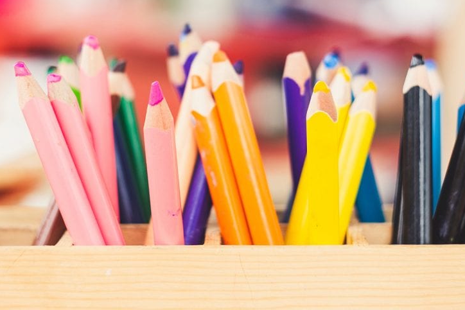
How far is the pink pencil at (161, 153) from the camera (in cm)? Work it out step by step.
Edges: (158, 82), (163, 245)
True size across the line of sight ≈ 4.7 cm
Size in the image = √((163 - 158)² + (245 - 82)²) = 163 px
Focal length ≈ 1480 px
Distance from the camera = focal length × true size / size in the image = 1480 × 4.7 / 163 = 42.7 cm
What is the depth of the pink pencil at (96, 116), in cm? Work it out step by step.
Edges: (96, 37), (116, 214)
True size across the line of sight ≈ 5.4 cm
Size in the image = √((116 - 96)² + (214 - 37)²) = 178 px
Distance from the camera = focal length × true size / size in the image = 1480 × 5.4 / 178 = 44.9 cm
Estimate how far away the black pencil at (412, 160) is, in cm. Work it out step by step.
Edges: (412, 56), (412, 244)
True size across the line of sight ≈ 5.6 cm
Size in the image = 244 - 56 = 188 px
Distance from the camera = focal length × true size / size in the image = 1480 × 5.6 / 188 = 44.1 cm
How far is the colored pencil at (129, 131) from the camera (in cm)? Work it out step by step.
Edges: (122, 60), (140, 221)
True size across the line of sight ≈ 5.3 cm
Size in the image = √((140 - 122)² + (221 - 60)²) = 162 px
Distance from the camera = focal length × true size / size in the image = 1480 × 5.3 / 162 = 48.4 cm
